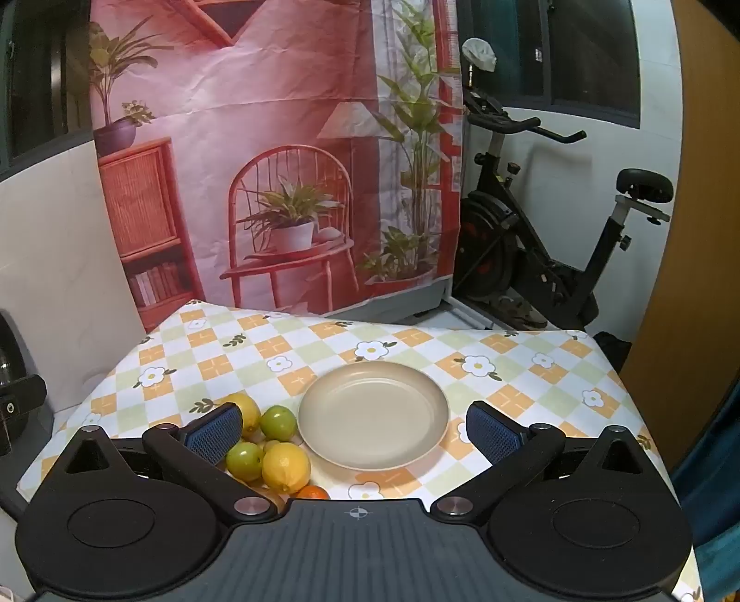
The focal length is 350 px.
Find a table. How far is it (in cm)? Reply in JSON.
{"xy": [531, 365], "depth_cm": 52.4}
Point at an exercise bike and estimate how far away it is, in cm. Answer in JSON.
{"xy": [566, 287], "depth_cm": 108.3}
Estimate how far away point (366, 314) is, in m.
1.343
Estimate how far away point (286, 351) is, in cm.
59.4
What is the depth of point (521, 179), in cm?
139.2
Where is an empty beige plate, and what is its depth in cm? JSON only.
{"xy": [373, 414], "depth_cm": 45.7}
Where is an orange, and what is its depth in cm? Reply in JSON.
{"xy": [312, 492], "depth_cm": 32.6}
